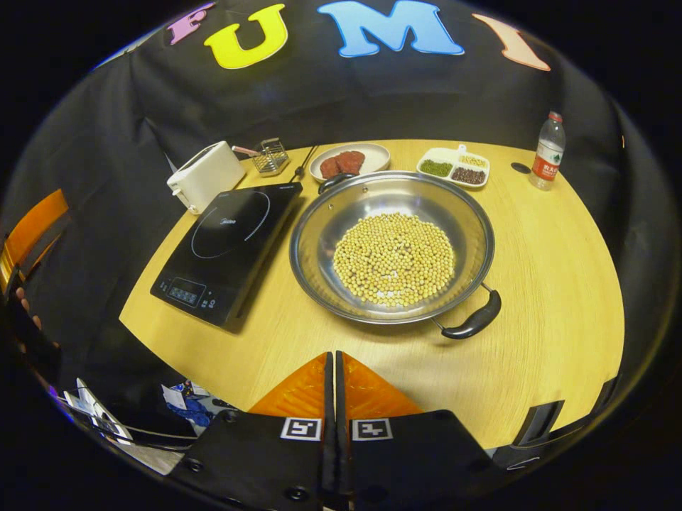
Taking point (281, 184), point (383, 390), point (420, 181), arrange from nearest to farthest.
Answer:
point (383, 390), point (420, 181), point (281, 184)

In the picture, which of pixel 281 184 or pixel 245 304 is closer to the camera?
pixel 245 304

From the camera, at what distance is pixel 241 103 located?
56.8 centimetres

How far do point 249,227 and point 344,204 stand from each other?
182 mm

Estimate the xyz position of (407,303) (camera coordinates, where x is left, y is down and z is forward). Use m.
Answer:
(-0.089, 0.072, 0.291)

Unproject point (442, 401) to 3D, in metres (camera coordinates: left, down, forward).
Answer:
(-0.121, 0.193, 0.196)

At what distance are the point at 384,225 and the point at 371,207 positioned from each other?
0.143ft

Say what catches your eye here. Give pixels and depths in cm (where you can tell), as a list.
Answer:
- desk (540, 284)
- pot (392, 244): 35.8 cm
- cooktop (231, 241): 38.3 cm

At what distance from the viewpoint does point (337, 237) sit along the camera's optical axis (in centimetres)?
38.0

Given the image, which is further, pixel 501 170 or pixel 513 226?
pixel 501 170

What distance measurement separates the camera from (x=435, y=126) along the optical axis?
54.7 cm

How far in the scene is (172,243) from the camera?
53.7 cm

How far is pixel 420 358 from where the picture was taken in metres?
0.241

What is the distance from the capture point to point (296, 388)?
0.093 metres

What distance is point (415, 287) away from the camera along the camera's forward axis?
0.304 m

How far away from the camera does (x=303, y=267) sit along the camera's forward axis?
292mm

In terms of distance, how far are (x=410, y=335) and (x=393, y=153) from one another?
0.526 meters

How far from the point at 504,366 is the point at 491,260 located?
0.156 meters
